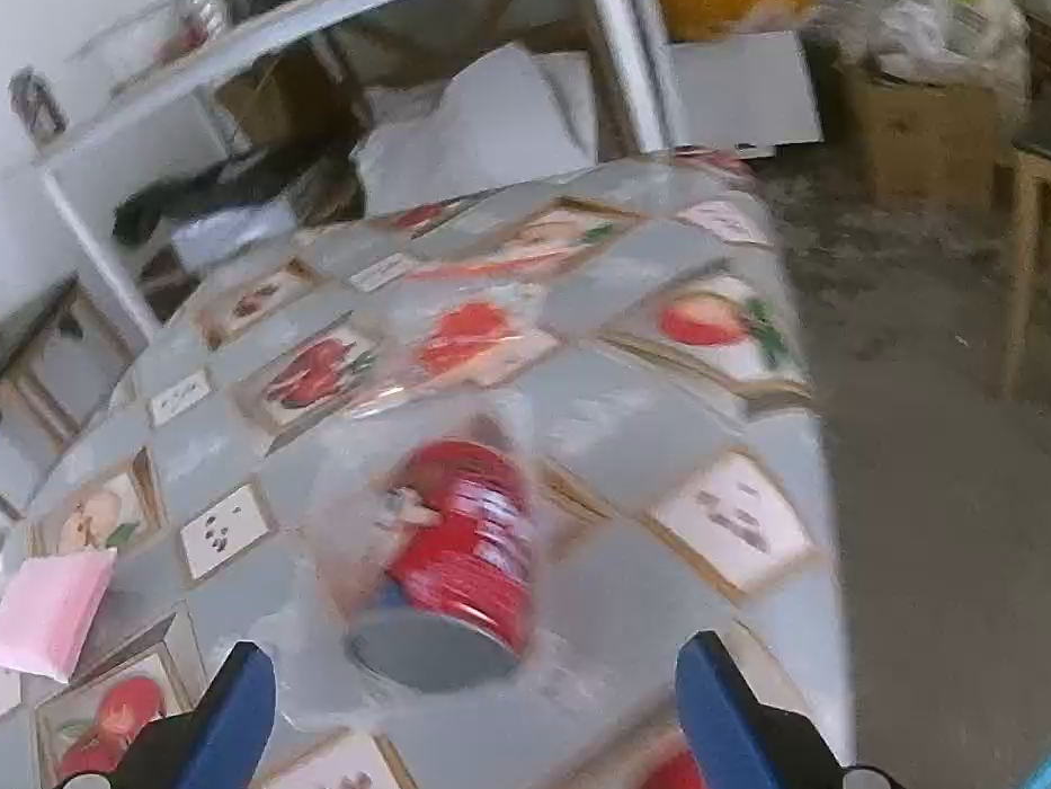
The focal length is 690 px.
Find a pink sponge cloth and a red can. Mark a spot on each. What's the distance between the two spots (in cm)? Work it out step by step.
Pink sponge cloth: pixel (42, 620), depth ≈ 36.0 cm
Red can: pixel (450, 615), depth ≈ 22.8 cm
Offset across the image ≈ 25.8 cm
Depth offset = 36.0 − 22.8 = 13.2 cm
Straight-line distance = √(offset across the image² + depth offset²) = √(25.8² + 13.2²) = 29.0 cm
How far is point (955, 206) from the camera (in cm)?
113.5
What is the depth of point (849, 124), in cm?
131.0
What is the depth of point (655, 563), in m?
0.28
